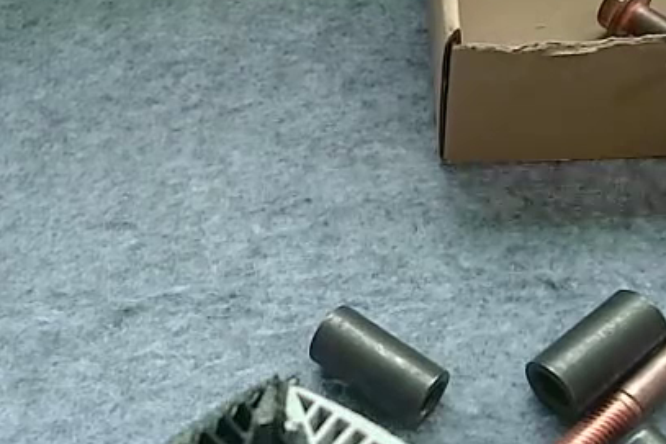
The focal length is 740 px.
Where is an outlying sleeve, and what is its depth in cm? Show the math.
Pixel: (378, 364)
Opposite edges: (357, 396), (395, 337)
Apparent size = sqrt((395 - 357)^2 + (396 - 337)^2) = 70 px
True size ≈ 1.9 cm
Depth = focal length * true size / apparent size = 740 * 1.9 / 70 = 20.1 cm
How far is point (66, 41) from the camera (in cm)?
29.5
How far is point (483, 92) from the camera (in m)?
0.212
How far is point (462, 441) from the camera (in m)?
0.191
